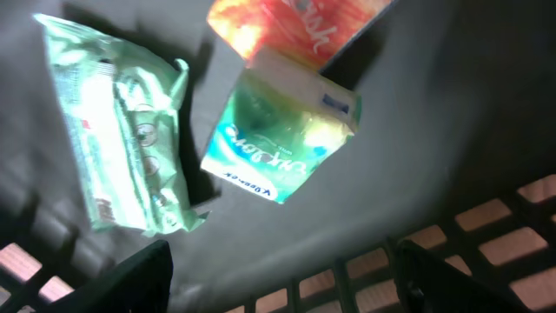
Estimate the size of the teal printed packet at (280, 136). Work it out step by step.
Real span ≈ 5.8 cm
Edges: (252, 191), (314, 72)
Apparent span = √((314 - 252)² + (191 - 72)²) = 134 px
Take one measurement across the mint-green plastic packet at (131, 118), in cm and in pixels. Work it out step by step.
Real span ≈ 10.9 cm
Edges: (109, 36), (162, 233)
Apparent span = √((162 - 109)² + (233 - 36)²) = 204 px
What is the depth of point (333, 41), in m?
0.12
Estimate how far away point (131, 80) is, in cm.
12.8
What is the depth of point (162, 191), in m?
0.16
